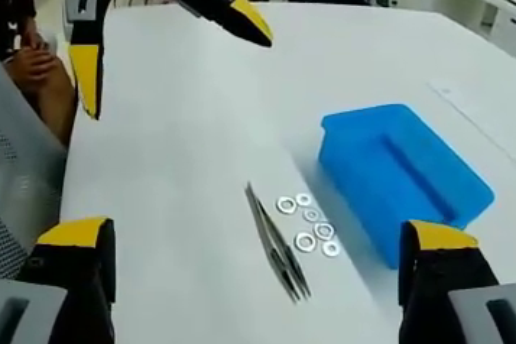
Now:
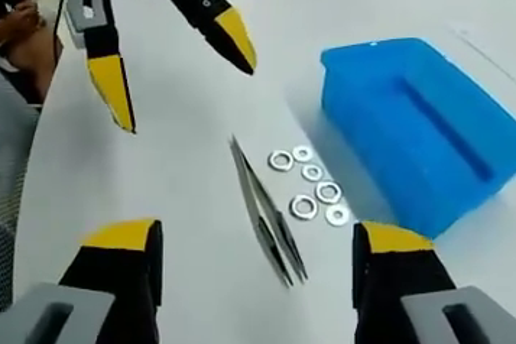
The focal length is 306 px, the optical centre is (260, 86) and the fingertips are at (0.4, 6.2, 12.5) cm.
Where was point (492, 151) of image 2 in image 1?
[457, 200]
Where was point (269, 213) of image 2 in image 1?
[279, 246]
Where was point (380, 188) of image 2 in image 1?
[365, 228]
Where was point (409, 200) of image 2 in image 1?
[387, 238]
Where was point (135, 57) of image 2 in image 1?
[139, 97]
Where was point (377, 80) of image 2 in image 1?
[366, 139]
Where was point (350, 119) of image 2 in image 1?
[342, 172]
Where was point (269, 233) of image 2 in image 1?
[280, 261]
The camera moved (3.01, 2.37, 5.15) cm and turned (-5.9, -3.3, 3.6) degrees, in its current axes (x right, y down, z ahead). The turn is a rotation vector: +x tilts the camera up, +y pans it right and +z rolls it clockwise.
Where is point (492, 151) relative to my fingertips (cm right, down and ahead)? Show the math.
Match in image 1: (457, 200)
Lens distortion: too large to triangulate
Depth by eye ≈ 19.7 cm
Right of the camera ≈ 19.3 cm
Down from the camera ≈ 5.4 cm
Offset = (right, down, depth) − fingertips = (19.3, 5.4, 19.7) − (0.4, 6.2, 12.5) = (18.9, -0.8, 7.2) cm
Between the fingers? no
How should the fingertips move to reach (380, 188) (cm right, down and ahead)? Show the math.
Match in image 1: (365, 228)
Lens distortion: too large to triangulate
Depth by eye ≈ 19.7 cm
Right of the camera ≈ 8.6 cm
Down from the camera ≈ 7.2 cm
Offset = (right, down, depth) − fingertips = (8.6, 7.2, 19.7) − (0.4, 6.2, 12.5) = (8.2, 1.0, 7.2) cm
Between the fingers? no
